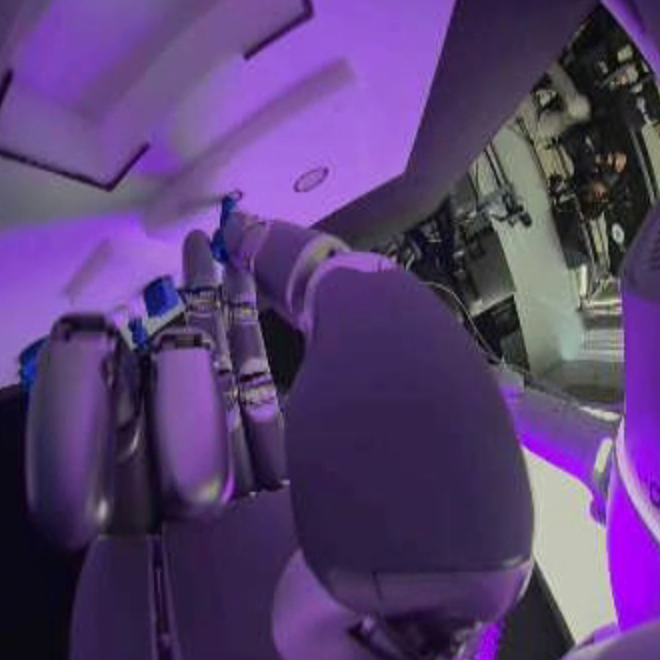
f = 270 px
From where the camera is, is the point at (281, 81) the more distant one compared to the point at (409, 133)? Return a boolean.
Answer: False
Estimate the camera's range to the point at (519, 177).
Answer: 215.3 cm
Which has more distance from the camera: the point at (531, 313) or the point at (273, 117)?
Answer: The point at (531, 313)
